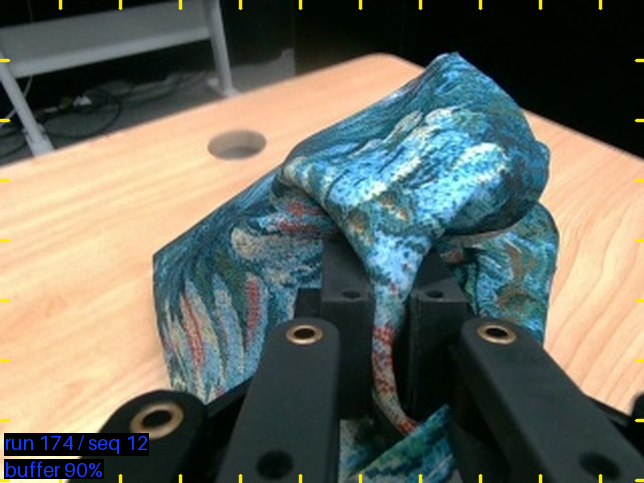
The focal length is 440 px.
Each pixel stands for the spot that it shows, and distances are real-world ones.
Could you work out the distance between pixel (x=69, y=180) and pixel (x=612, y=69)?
approx. 99.7 cm
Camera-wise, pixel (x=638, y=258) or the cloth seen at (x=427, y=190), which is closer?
the cloth seen at (x=427, y=190)
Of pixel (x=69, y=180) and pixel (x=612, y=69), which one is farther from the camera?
pixel (x=612, y=69)
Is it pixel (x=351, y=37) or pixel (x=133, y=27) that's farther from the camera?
pixel (x=133, y=27)
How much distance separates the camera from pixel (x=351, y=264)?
approx. 9.3 cm
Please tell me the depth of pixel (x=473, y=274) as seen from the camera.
approx. 10.4 cm
